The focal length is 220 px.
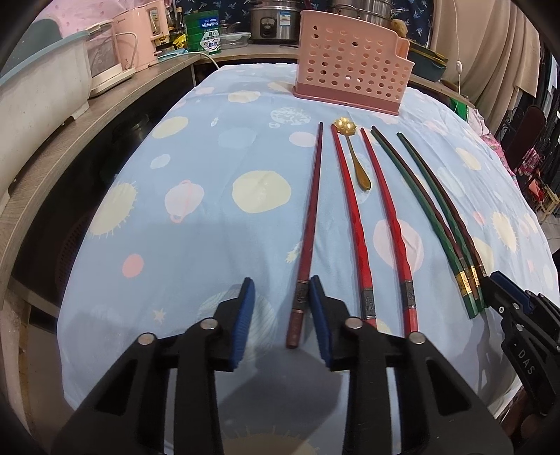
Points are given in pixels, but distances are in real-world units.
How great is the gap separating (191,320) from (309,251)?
0.281ft

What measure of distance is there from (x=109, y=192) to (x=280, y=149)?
18.6 centimetres

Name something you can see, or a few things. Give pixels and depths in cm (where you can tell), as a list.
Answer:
- gold spoon (354, 154): 20.6 cm
- pink perforated holder (350, 81): 25.5 cm
- wooden counter (104, 116)
- pink kettle (139, 35)

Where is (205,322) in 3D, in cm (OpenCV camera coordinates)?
(-2.9, 3.7, 7.5)

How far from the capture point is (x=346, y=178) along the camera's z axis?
0.180m

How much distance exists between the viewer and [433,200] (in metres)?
0.175

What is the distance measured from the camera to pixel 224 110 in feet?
0.829

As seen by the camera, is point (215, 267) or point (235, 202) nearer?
point (215, 267)

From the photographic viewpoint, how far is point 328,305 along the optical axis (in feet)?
0.298

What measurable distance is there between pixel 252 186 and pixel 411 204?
0.142 metres

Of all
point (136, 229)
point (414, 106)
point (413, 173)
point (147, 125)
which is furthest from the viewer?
point (147, 125)

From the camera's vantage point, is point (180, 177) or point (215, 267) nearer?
point (215, 267)

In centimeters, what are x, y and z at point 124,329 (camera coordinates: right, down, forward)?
(-10.1, 6.6, 10.0)

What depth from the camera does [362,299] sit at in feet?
0.394

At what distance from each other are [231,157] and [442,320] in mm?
224

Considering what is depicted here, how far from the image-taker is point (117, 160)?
0.447 m

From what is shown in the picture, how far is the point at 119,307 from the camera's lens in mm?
108

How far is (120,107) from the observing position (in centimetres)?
23.3
